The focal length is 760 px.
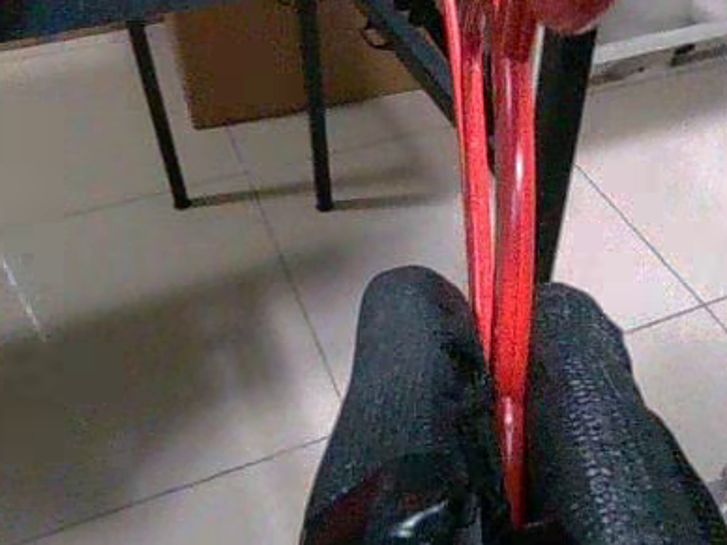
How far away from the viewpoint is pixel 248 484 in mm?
885

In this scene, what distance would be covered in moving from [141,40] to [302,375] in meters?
0.483

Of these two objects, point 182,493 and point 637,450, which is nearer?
point 637,450

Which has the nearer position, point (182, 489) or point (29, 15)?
point (29, 15)

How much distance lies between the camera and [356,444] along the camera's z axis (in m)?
0.064

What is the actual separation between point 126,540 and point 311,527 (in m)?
0.877

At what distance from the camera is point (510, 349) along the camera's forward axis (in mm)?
71

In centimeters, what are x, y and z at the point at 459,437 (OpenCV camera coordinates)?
(0.8, 1.3, 6.2)

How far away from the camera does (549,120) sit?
0.461 meters

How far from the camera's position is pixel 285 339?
39.59 inches

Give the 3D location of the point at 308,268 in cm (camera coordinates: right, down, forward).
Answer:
(-7.6, -0.5, 108.2)

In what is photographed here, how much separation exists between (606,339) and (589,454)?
17 mm

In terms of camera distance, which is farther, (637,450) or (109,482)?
(109,482)

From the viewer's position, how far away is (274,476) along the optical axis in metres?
0.889

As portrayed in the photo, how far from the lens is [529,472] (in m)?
0.065

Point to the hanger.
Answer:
[484,160]

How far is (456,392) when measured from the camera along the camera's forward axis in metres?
0.065
